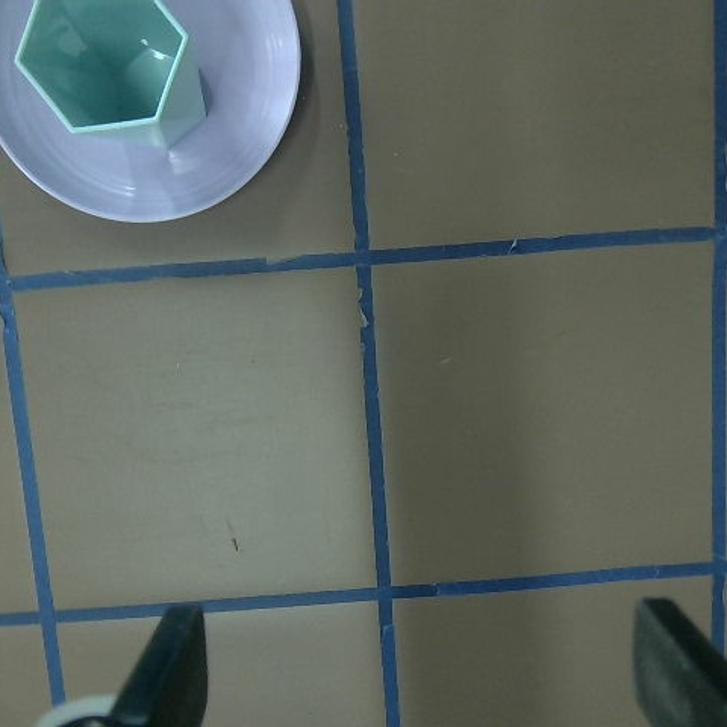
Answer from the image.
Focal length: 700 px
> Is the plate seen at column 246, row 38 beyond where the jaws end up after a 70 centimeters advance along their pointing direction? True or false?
false
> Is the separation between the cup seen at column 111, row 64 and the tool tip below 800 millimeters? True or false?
true
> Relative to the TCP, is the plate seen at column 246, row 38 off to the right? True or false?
false
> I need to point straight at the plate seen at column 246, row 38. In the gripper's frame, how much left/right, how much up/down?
left by 8.7 centimeters; up by 23.2 centimeters
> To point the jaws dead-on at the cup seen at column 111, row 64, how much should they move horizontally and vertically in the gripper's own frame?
left by 16.9 centimeters; up by 21.2 centimeters
